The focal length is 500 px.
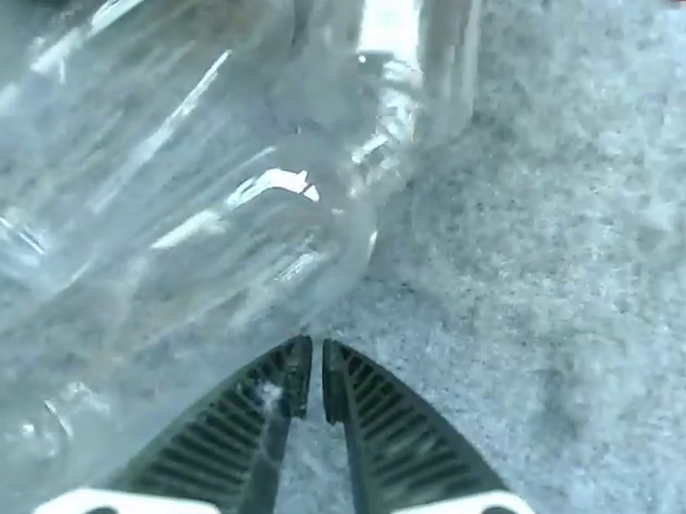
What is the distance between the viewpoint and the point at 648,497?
0.133m

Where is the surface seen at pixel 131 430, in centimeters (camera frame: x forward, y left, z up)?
(12.9, 5.4, -4.4)

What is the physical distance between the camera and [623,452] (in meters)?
0.134

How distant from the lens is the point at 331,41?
0.471ft

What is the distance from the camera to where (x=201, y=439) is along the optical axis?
92mm

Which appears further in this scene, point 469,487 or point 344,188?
point 344,188

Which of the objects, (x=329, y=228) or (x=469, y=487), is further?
(x=329, y=228)

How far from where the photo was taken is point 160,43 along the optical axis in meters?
0.143

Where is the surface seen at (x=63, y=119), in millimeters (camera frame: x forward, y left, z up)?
(139, 76, 38)

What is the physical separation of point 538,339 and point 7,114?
0.158m

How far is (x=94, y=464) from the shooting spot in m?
0.127

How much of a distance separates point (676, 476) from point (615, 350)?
0.123 feet

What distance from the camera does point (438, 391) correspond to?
0.440ft

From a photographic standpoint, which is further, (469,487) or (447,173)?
(447,173)

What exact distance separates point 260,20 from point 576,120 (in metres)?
0.097

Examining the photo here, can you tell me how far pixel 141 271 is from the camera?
0.441 feet

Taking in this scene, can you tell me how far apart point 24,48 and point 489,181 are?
0.136 metres

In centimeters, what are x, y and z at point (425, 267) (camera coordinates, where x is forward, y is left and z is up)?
(13.8, -2.3, -0.3)

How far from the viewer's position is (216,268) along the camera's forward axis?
135 mm

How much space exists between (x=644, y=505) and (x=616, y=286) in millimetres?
59
